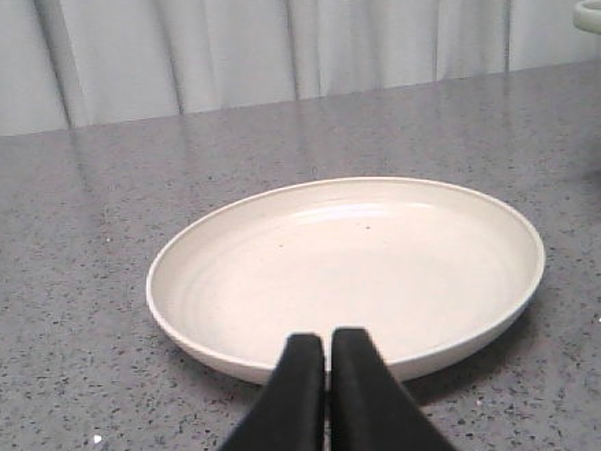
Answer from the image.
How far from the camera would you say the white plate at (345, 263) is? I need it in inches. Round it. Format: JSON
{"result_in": 14}
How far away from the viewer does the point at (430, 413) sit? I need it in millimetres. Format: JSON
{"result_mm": 258}
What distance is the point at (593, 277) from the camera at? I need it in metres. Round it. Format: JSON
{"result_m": 0.33}
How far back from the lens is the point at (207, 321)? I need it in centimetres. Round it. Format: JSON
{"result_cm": 32}
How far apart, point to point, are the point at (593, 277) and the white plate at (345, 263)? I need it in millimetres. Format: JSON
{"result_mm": 125}
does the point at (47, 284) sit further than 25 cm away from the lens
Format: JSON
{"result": true}
